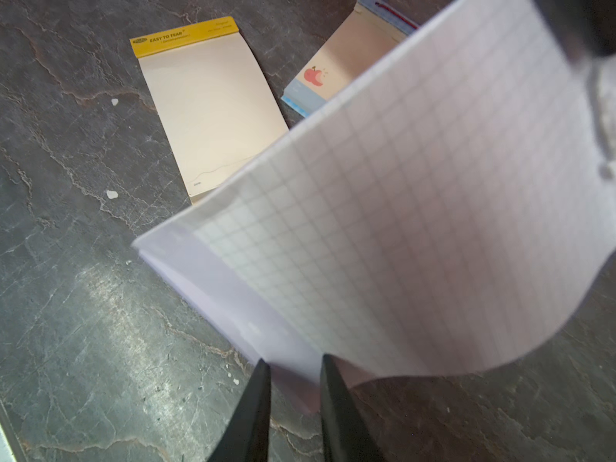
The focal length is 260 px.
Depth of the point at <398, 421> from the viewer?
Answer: Close to 18.6 centimetres.
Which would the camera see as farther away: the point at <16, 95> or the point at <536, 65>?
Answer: It would be the point at <16, 95>.
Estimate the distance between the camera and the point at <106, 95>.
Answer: I'd say 20.9 centimetres.
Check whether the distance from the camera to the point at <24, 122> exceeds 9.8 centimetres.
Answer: yes
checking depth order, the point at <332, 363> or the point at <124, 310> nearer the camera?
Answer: It looks like the point at <332, 363> is nearer.
